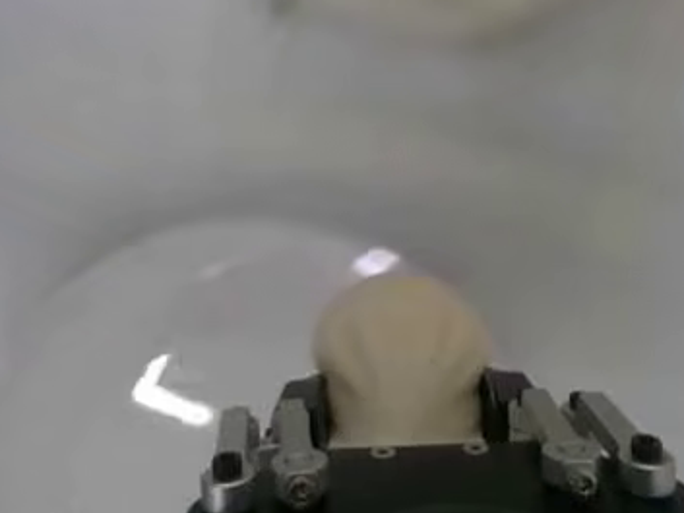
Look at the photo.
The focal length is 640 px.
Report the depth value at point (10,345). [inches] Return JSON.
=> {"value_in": 14.9}
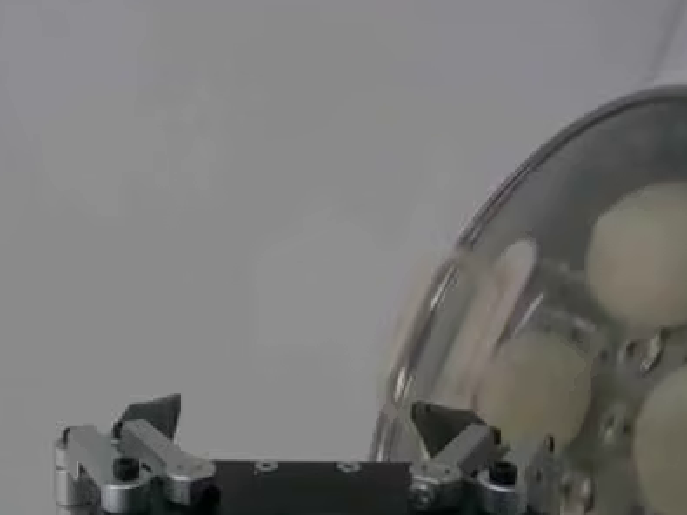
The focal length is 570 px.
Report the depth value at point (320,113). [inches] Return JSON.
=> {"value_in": 23.4}
